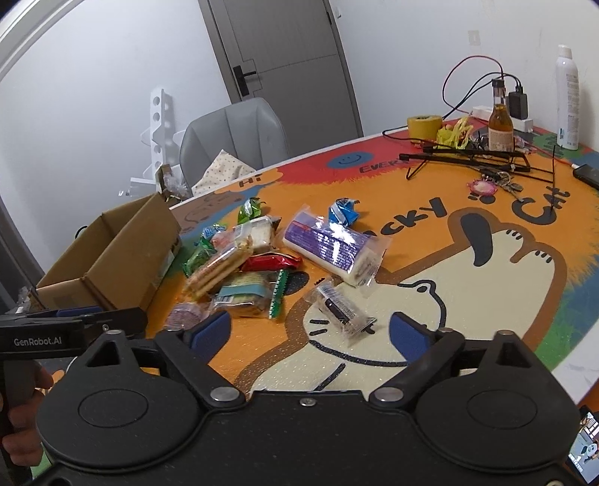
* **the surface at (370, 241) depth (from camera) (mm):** 265
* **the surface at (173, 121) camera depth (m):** 1.720
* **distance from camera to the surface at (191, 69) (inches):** 61.3
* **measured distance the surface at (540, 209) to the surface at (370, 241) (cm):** 24.6
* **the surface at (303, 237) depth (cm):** 30.8
